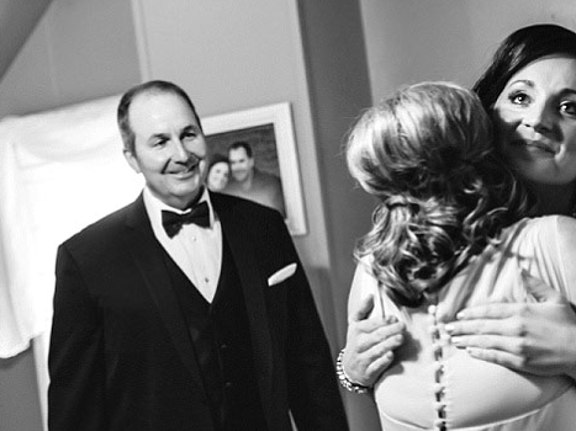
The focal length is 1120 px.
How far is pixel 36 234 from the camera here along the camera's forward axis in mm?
3324

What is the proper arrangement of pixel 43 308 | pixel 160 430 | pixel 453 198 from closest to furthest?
pixel 453 198 < pixel 160 430 < pixel 43 308

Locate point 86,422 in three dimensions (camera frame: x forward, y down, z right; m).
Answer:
(2.39, 0.45, -0.43)

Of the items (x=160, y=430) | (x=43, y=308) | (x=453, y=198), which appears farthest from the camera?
(x=43, y=308)

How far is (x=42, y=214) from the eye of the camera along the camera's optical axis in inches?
132

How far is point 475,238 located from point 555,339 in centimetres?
18

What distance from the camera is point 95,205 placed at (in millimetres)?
3260

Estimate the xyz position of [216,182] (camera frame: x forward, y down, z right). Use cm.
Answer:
(258, -8, -17)

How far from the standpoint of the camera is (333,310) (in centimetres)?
267

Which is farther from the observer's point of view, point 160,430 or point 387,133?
point 160,430

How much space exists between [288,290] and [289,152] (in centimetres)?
36

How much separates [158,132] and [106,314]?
41 centimetres

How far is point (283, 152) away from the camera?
2.61m

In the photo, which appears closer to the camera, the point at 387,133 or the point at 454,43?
the point at 387,133

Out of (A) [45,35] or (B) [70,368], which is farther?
(A) [45,35]

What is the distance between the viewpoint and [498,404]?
156cm

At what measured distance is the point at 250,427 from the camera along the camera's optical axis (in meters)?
2.38

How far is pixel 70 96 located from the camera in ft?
11.4

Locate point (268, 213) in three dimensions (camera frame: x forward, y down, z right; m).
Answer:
(2.49, 0.00, -0.04)

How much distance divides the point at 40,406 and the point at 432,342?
224 cm

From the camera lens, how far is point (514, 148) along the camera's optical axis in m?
1.62

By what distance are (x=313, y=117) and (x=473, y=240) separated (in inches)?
42.5

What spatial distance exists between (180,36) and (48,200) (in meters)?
0.83
